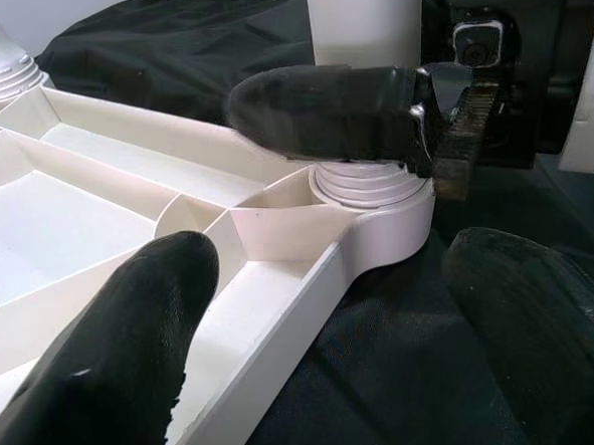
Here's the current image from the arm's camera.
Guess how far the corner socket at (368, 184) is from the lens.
0.156 m
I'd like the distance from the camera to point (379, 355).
0.175 m
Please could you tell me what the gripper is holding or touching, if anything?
The gripper doesn't clearly appear to be holding anything, though one black finger is in front of the white post and may be touching it.
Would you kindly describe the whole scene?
A white plastic piece with raised ribs and open compartments fills the left and middle of the view, with a white post rising from the ridged round fitting at its corner. Black, rounded gripper fingers reach in from the lower left, the right and the upper middle. Dark fabric lies beneath and behind the piece, with a pale surface at the upper left.
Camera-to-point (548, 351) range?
0.065 m
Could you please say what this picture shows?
It shows a close-up view past black gripper fingers of a white plastic frame with divided compartments and ridged round corner fittings, resting on dark fabric.
